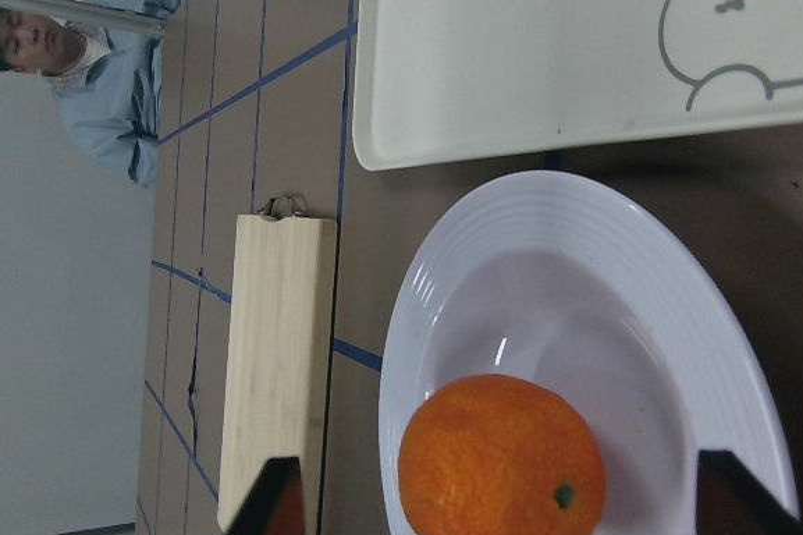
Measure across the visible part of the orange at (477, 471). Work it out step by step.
True size: about 7.4 cm
Edges: (398, 471), (603, 471)
Size in pixels = 603 - 398 = 205 px
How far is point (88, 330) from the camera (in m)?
2.117
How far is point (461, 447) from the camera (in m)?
0.216
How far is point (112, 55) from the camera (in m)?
1.729
